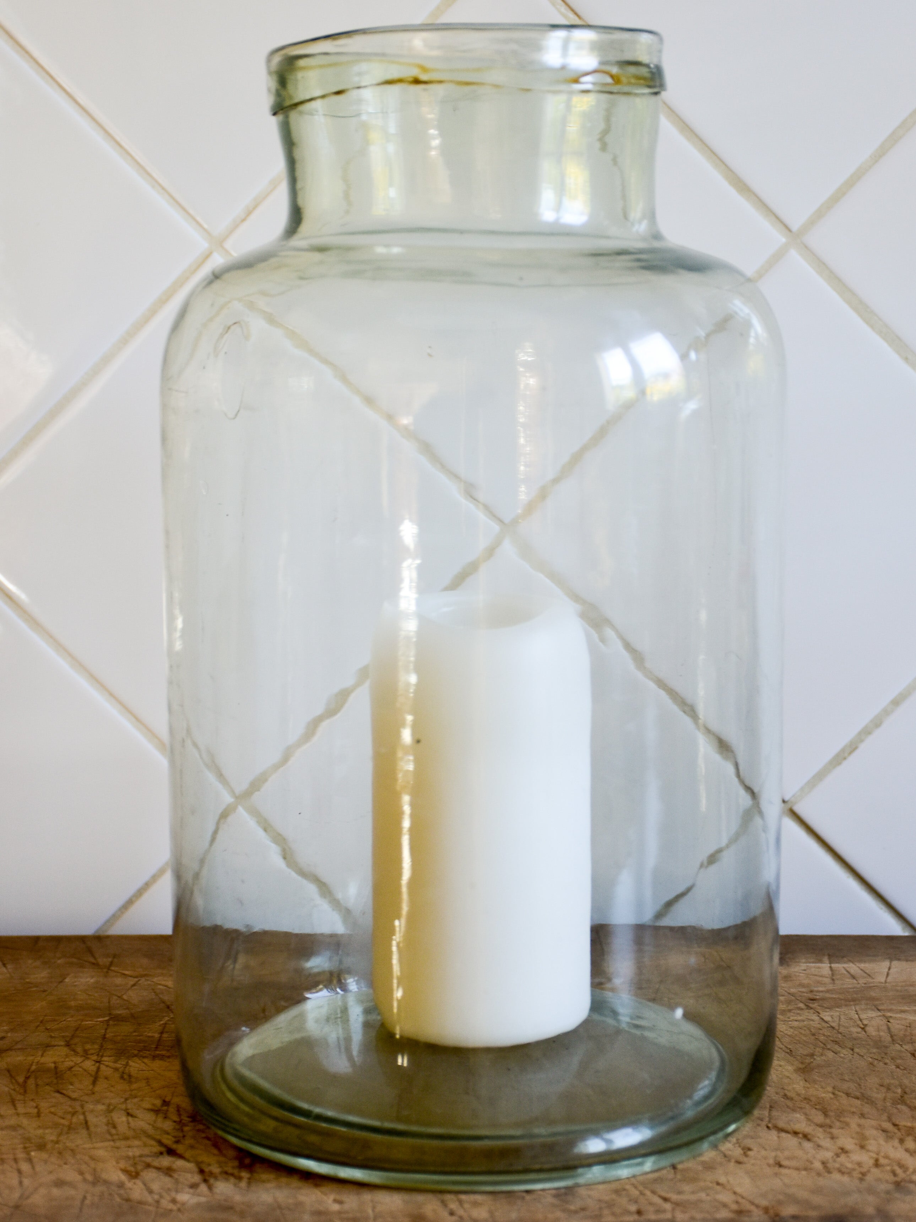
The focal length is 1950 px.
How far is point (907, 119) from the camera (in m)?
0.887
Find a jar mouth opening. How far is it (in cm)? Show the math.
Pixel: (465, 60)
Endpoints: (267, 67), (660, 53)
Size in pixels = √((660 - 267)² + (67 - 53)²) = 393 px
Real size ≈ 12.9 cm
Depth = focal length · real size / size in pixels = 1950 · 12.9 / 393 = 64.0 cm
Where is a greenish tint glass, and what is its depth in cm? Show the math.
Pixel: (479, 488)
Endpoints: (470, 26), (479, 1189)
Size in pixels = √((479 - 470)² + (1189 - 26)²) = 1163 px
Real size ≈ 39.6 cm
Depth = focal length · real size / size in pixels = 1950 · 39.6 / 1163 = 66.4 cm
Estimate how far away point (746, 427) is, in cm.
69.1
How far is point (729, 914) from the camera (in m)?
0.700
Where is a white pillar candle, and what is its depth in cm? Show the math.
Pixel: (480, 820)
Endpoints: (476, 596), (480, 1044)
Size in pixels = √((480 - 476)² + (1044 - 596)²) = 448 px
Real size ≈ 14.6 cm
Depth = focal length · real size / size in pixels = 1950 · 14.6 / 448 = 63.5 cm
